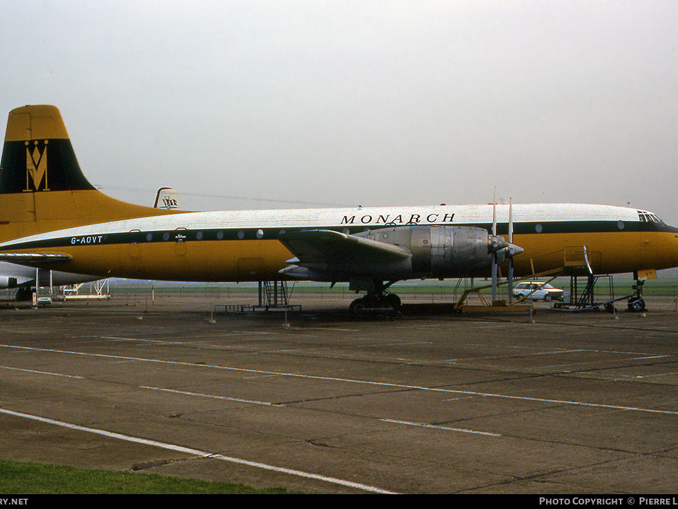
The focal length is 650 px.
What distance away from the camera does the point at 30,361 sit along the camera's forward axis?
15909 millimetres

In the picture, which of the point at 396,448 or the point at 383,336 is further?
the point at 383,336

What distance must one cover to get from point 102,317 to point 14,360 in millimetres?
16935

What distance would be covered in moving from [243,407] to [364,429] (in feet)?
7.89

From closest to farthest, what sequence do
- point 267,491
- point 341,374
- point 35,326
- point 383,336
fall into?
point 267,491 < point 341,374 < point 383,336 < point 35,326

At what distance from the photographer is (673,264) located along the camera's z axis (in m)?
29.6

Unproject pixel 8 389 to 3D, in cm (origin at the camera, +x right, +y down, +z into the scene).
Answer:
(-607, 247, 1196)

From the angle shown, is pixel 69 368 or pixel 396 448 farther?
pixel 69 368

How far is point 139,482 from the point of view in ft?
20.3

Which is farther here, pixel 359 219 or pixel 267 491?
pixel 359 219

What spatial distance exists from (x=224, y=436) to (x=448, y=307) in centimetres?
2817

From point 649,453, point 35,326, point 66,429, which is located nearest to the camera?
point 649,453

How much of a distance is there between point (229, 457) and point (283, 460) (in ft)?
2.04

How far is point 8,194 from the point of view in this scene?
111ft

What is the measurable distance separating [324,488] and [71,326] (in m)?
23.7

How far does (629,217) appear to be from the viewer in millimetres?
29327

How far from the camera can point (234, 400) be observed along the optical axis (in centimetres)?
1079

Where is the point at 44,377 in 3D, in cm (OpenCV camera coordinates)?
(-605, 252, 1342)

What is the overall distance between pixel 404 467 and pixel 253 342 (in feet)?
44.1

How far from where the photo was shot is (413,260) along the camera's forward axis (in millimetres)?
27081

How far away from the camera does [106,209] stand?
3327 cm

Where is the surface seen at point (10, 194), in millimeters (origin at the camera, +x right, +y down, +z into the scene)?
(-16976, -3098, 33713)

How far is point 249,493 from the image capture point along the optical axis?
19.1ft
